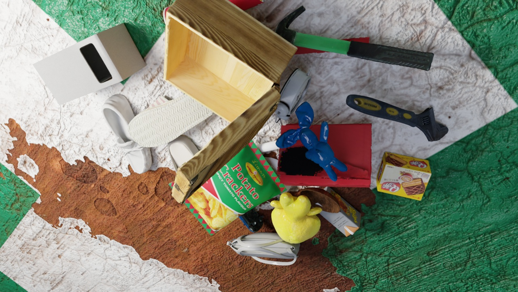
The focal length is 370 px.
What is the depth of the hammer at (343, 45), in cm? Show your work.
Edges: (284, 18), (428, 70)
Actual span across the line of sight ≈ 31.1 cm
Span in pixels = √((428 - 284)² + (70 - 18)²) = 153 px
Depth = focal length × actual span / span in pixels = 370 × 31.1 / 153 = 75.2 cm
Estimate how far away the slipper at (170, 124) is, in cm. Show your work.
Edges: (133, 140), (196, 101)
Actual span across the line of sight ≈ 19.9 cm
Span in pixels = √((196 - 133)² + (140 - 101)²) = 74 px
Depth = focal length × actual span / span in pixels = 370 × 19.9 / 74 = 99.5 cm
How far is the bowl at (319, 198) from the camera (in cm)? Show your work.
Edges: (299, 191), (340, 210)
Actual span across the line of sight ≈ 11.2 cm
Span in pixels = √((340 - 299)² + (210 - 191)²) = 45 px
Depth = focal length × actual span / span in pixels = 370 × 11.2 / 45 = 92.1 cm
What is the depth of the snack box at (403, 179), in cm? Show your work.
Edges: (378, 169), (428, 181)
Actual span across the line of sight ≈ 12.4 cm
Span in pixels = √((428 - 378)² + (181 - 169)²) = 51 px
Depth = focal length × actual span / span in pixels = 370 × 12.4 / 51 = 90.0 cm
